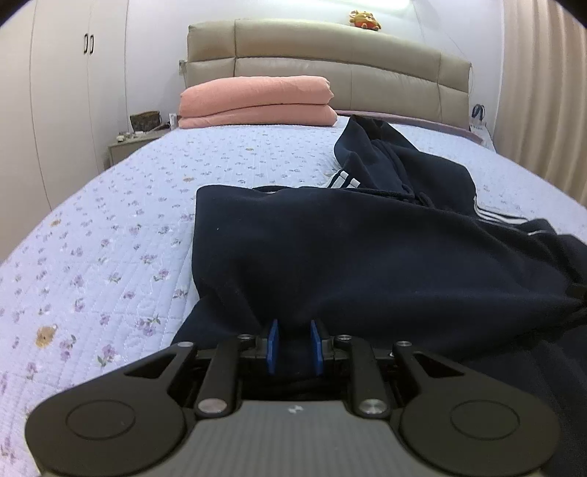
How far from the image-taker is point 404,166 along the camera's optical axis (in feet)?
1.320

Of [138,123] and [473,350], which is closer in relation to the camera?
[473,350]

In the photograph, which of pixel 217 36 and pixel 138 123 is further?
pixel 138 123

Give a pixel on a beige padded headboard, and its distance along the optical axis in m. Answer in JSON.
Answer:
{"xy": [330, 70], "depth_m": 1.304}

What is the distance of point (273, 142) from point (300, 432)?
0.676 meters

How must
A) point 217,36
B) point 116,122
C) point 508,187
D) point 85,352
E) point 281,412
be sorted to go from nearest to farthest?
point 281,412, point 85,352, point 508,187, point 217,36, point 116,122

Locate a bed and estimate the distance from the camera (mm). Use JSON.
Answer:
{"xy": [110, 228], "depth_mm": 255}

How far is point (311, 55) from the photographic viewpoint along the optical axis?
1.264m

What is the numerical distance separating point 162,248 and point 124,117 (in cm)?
182.5

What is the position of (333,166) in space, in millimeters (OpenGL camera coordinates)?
(69, 172, -473)

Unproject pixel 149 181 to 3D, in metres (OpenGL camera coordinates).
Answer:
(-0.233, 0.126, -0.377)

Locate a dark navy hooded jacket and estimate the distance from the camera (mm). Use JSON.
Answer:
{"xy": [367, 257], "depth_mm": 176}

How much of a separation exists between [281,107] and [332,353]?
1.035 m

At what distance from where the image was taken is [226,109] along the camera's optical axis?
89.5cm

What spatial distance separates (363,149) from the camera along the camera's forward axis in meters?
0.446

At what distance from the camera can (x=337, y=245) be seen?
0.174 meters

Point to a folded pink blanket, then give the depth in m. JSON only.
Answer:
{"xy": [257, 101], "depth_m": 0.901}

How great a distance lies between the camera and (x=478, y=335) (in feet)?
0.445

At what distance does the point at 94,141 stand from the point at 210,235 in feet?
5.124

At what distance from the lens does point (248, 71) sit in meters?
1.261

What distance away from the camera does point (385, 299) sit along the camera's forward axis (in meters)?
0.153
